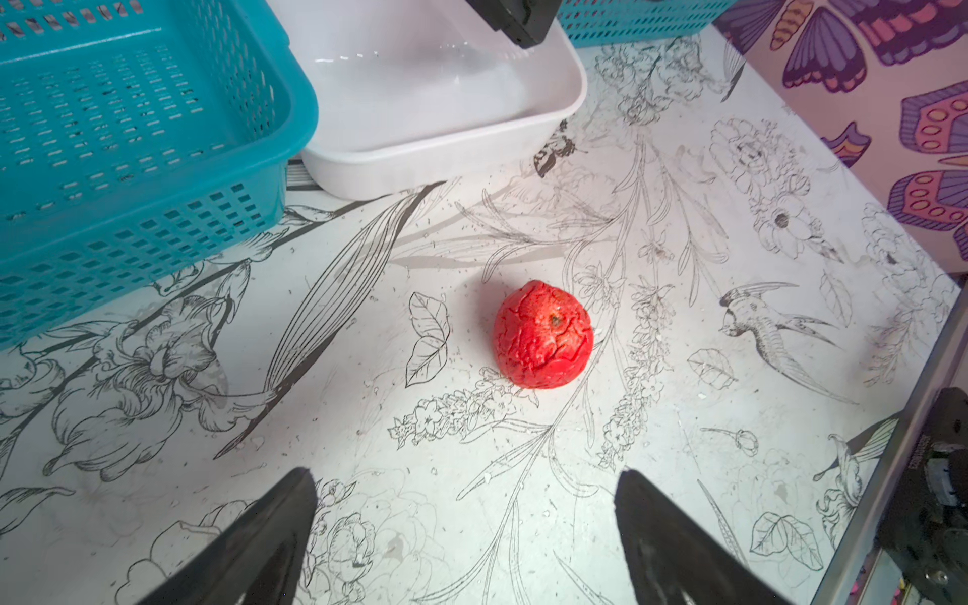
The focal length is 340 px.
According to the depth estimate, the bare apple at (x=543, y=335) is 20.5 cm from the camera.
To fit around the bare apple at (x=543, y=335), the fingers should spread 6.3 cm.
